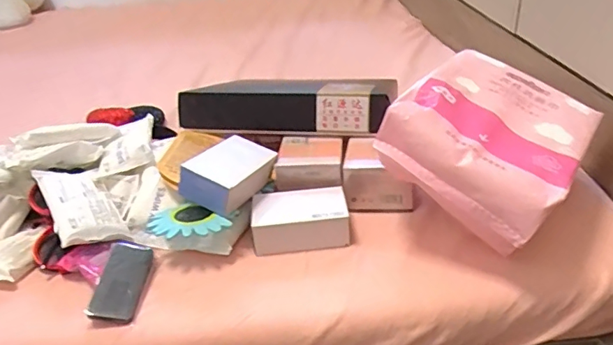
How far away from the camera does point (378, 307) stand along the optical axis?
42.4 cm

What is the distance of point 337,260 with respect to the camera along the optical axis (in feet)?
1.580

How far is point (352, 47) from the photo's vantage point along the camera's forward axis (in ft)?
3.161

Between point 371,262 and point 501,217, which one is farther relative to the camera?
point 371,262

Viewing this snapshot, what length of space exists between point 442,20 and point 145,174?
0.740 m

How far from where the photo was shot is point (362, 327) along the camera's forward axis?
418 mm

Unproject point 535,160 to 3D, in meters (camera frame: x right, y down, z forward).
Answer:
(0.190, -0.010, 0.407)

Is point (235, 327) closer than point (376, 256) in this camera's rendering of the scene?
Yes

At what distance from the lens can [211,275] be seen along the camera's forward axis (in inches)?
18.56

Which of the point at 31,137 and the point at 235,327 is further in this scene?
the point at 31,137

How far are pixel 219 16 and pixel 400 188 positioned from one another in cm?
76.7

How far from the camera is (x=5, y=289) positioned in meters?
0.468

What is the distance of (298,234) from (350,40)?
606 millimetres

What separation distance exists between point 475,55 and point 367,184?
0.583ft

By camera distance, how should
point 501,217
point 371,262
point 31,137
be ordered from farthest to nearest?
1. point 31,137
2. point 371,262
3. point 501,217

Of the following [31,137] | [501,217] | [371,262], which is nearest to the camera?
[501,217]

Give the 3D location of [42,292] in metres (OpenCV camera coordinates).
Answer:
(-0.254, 0.115, 0.470)

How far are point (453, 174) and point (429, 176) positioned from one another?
0.067ft

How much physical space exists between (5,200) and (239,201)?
0.241 metres

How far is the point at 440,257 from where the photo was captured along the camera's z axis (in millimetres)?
462

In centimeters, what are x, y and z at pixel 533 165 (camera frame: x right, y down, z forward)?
(18.7, -0.6, 40.4)

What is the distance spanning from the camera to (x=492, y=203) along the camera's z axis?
0.397 meters

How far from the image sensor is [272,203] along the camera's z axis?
51.0 centimetres
